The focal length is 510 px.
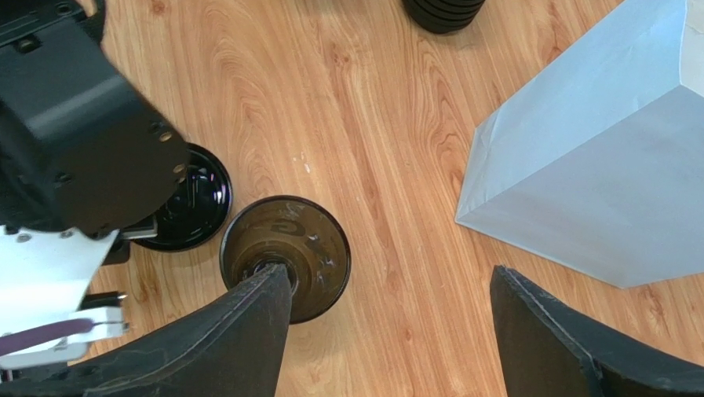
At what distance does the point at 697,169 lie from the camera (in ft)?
0.977

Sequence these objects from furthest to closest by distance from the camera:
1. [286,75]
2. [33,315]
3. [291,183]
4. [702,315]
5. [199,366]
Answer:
[702,315] → [286,75] → [291,183] → [33,315] → [199,366]

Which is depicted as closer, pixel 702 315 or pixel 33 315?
pixel 33 315

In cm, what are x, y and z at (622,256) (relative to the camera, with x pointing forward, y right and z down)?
(44.6, 25.1, 5.3)

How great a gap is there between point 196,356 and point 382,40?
0.497m

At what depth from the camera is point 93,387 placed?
0.067 meters

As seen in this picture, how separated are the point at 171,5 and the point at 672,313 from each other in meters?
0.611

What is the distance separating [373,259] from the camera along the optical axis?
1.521 ft

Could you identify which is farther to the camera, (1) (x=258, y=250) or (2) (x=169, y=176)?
(1) (x=258, y=250)

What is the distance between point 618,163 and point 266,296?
28.4 centimetres

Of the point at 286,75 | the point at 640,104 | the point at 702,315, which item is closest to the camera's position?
the point at 640,104

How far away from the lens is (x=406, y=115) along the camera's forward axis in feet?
1.702

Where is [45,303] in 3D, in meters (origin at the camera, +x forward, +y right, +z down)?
(0.251, -0.146, 0.050)

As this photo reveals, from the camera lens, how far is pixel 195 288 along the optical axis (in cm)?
41.7

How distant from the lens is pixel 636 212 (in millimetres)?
368

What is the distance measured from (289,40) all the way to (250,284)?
1.380 ft

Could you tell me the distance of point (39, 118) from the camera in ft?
0.580

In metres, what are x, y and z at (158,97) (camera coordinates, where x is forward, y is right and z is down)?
(0.457, -0.167, -0.087)

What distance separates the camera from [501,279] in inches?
5.27

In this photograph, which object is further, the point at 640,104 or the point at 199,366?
the point at 640,104

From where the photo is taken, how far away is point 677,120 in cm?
27.1

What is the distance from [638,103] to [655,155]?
46mm

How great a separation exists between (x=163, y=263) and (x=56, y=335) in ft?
0.548
